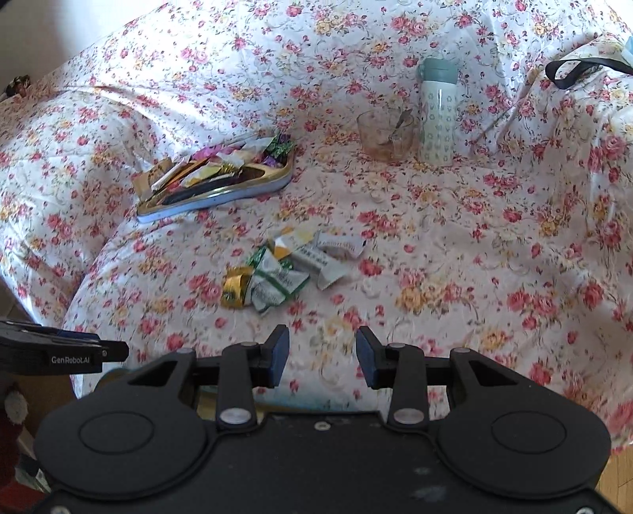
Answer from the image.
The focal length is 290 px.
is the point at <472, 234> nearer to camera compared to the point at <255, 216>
Yes
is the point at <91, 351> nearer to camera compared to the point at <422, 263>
Yes
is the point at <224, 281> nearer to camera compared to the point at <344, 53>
Yes
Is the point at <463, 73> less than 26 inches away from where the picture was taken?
Yes
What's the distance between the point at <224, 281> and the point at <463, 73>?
20.0 inches
